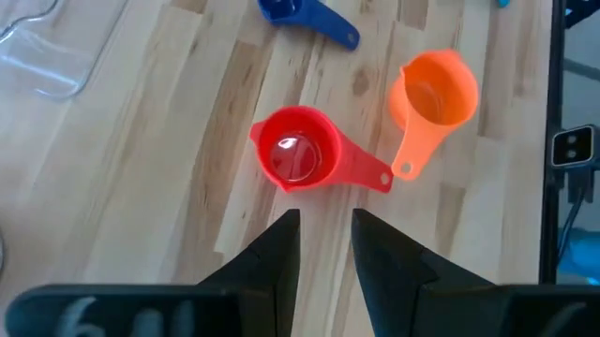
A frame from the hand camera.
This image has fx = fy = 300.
With pixel x increasing to the right, is the orange plastic cup at <433, 92>'s x-coordinate minus the image centre's x negative or positive? positive
A sideways reach starts at the red plastic measuring cup at <302, 156> and ends at the orange plastic cup at <433, 92>. Which image direction is that, left or right? right
In a y-up frame laid over the photo, is the y component of the offset vector from the orange plastic cup at <433, 92> toward the red plastic measuring cup at <302, 156> negative or positive? negative
